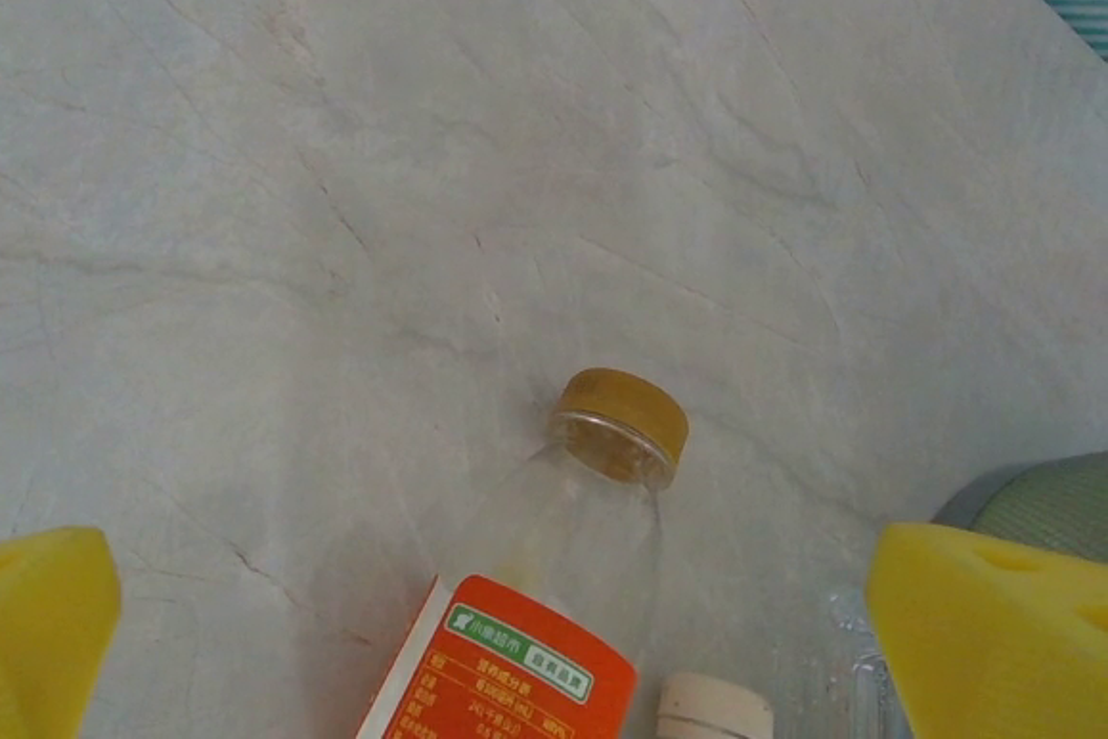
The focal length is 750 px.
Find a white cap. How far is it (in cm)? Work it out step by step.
Position in the image: (716, 711)
Opposite edges: (659, 705), (768, 705)
Span in pixels = 768 − 659 = 109 px
Physical span ≈ 3.2 cm
Depth = focal length × physical span ÷ span in pixels = 750 × 3.2 ÷ 109 = 22.0 cm
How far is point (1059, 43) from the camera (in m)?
0.42
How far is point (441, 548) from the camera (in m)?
0.23
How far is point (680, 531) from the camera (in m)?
0.25
